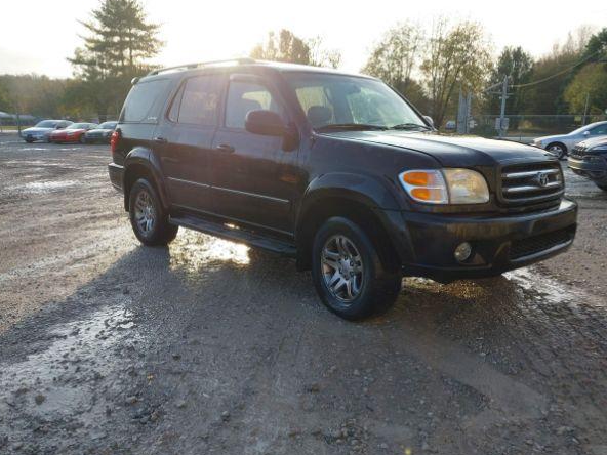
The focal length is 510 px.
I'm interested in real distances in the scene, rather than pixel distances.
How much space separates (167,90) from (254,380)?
387cm

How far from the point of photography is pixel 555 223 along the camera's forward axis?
12.1 ft

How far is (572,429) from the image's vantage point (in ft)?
8.30

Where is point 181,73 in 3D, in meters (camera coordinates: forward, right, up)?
(5.65, -1.34, 1.70)

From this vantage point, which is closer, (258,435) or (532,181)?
(258,435)

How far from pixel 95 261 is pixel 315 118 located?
3.02m

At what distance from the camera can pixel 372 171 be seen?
355 cm

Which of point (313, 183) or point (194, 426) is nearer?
point (194, 426)

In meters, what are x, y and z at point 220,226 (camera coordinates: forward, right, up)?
(5.07, -0.82, 0.00)

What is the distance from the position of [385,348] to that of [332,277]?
79 centimetres

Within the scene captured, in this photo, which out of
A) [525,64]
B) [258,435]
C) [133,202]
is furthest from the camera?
[525,64]

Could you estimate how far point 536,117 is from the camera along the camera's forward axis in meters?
34.8

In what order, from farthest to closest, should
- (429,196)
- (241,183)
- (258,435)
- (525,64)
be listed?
(525,64), (241,183), (429,196), (258,435)

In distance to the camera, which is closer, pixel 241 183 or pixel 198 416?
pixel 198 416

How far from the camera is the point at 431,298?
4.34 meters

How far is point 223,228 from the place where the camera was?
16.5 feet

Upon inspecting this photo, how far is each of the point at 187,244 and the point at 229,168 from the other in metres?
1.97

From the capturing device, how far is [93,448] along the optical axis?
2.45 meters

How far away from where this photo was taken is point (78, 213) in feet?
27.6

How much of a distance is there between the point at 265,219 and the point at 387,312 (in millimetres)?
1349

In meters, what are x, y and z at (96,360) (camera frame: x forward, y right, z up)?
(3.31, -1.34, -0.86)

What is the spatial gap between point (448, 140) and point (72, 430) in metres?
3.13

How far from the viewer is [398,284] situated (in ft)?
12.0
